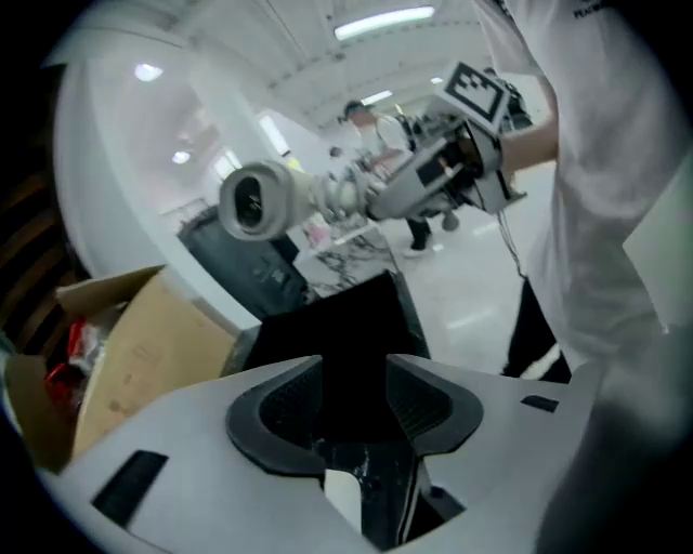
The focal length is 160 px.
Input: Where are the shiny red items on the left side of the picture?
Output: In the open box
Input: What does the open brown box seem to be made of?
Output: Cardboard
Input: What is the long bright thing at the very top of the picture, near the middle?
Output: It is a ceiling light that is switched on.
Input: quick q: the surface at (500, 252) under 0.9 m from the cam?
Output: no
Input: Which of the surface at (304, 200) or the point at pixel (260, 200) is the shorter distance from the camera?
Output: the point at pixel (260, 200)
